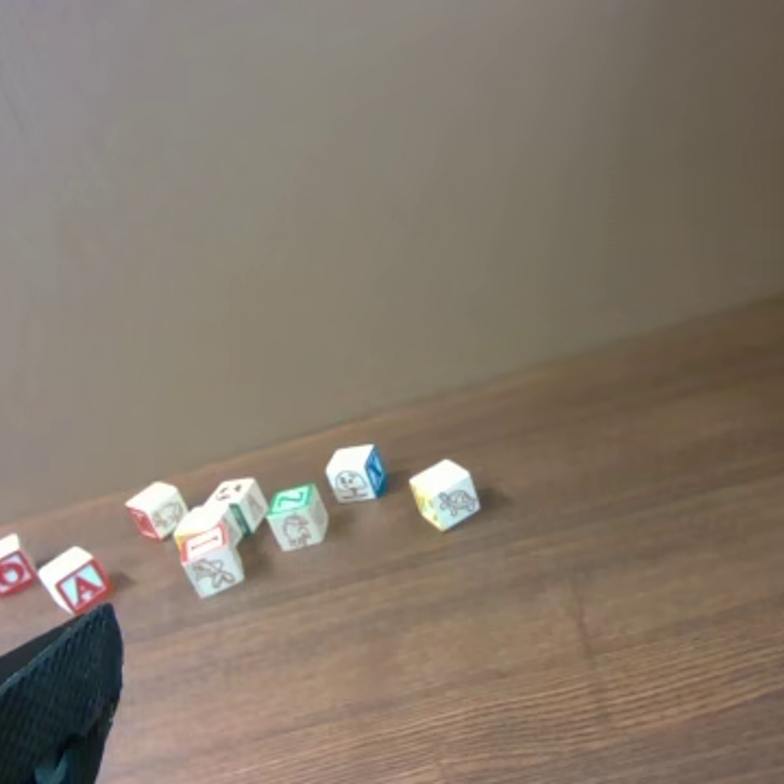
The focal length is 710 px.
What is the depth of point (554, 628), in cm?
35.6
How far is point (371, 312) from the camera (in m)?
0.612
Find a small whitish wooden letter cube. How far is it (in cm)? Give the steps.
Pixel: (297, 504)
Endpoints: (290, 488), (306, 544)
Size in pixels = √((306 − 290)² + (544 − 488)²) = 58 px
Actual size ≈ 4.0 cm
Depth = focal length × actual size ÷ size in pixels = 710 × 4.0 ÷ 58 = 49.0 cm
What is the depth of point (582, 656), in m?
0.335
